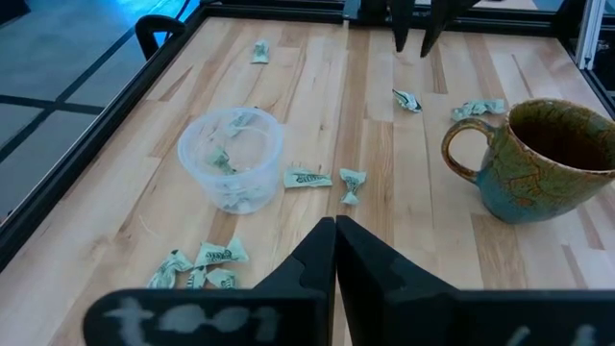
Prompt: Test item: indicate whether the glazed mug is located left or right of the gripper.
Response: right

Prompt: How much further along its pointing direction must the tool tip go to reach the level of the glazed mug? A rough figure will do.
Response: 151mm

